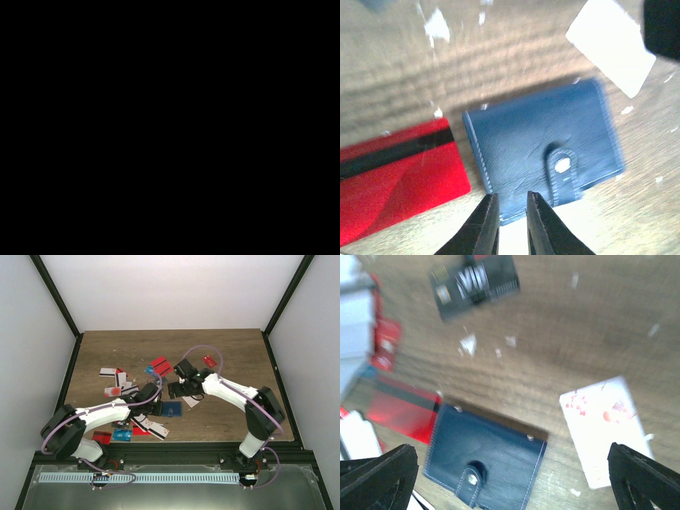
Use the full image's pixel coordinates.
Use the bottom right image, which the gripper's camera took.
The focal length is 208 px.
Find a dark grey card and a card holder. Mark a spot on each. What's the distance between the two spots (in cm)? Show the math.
Dark grey card: pixel (475, 281), depth ≈ 19.7 cm
Card holder: pixel (486, 464), depth ≈ 18.3 cm
Difference in the image plane ≈ 17.0 cm
Depth difference = 19.7 - 18.3 = 1.4 cm
Straight-line distance = sqrt(difference in the image plane^2 + depth difference^2) = sqrt(17.0^2 + 1.4^2) = 17.1 cm
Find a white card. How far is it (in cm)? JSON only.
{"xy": [603, 435], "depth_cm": 17.5}
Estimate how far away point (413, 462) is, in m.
0.092
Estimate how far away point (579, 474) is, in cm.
18.1
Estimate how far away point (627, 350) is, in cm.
16.8
